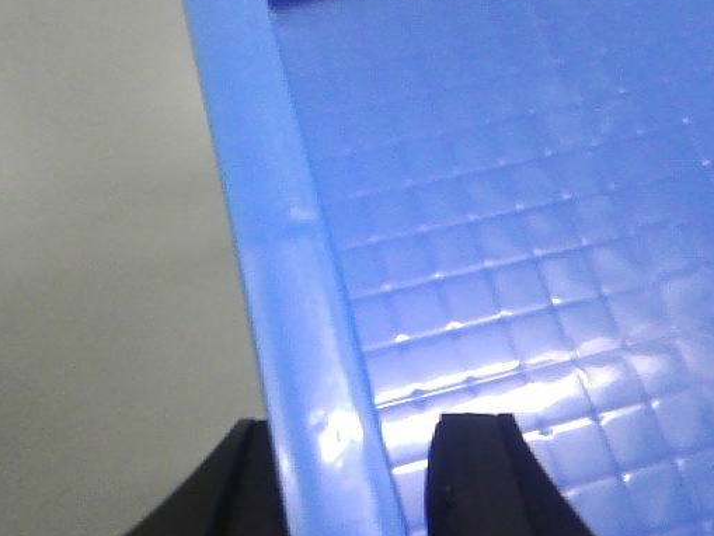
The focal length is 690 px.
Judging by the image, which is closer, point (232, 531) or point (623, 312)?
point (232, 531)

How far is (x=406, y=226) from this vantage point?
0.925 ft

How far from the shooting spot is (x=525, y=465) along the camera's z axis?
0.093 metres

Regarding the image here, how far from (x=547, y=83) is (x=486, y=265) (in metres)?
0.089

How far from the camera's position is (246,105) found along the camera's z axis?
143 mm

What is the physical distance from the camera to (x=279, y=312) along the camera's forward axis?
128 mm

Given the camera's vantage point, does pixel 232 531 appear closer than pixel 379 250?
Yes

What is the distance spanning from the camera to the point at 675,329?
0.265 m

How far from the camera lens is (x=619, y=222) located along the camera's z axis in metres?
0.281

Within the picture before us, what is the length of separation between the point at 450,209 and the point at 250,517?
0.205 meters

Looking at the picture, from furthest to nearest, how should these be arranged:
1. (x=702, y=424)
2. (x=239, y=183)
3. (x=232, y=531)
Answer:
(x=702, y=424) > (x=239, y=183) > (x=232, y=531)

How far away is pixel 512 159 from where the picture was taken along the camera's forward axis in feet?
0.938

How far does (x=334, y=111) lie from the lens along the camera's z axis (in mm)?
298

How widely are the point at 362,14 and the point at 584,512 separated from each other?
0.747ft

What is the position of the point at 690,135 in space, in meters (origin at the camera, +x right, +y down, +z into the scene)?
(0.144, -0.057, 0.298)

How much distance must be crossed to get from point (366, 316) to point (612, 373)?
94 millimetres

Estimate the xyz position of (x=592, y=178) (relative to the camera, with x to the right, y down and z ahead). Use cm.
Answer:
(9.7, -3.7, 28.5)

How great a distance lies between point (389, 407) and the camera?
10.51 inches

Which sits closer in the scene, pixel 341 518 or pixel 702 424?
pixel 341 518

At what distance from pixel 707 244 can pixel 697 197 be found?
0.84 inches

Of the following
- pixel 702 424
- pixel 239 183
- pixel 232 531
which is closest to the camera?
pixel 232 531

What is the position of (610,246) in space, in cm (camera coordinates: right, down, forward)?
(10.1, -0.9, 27.7)

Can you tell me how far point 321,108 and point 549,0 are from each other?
11.9 centimetres
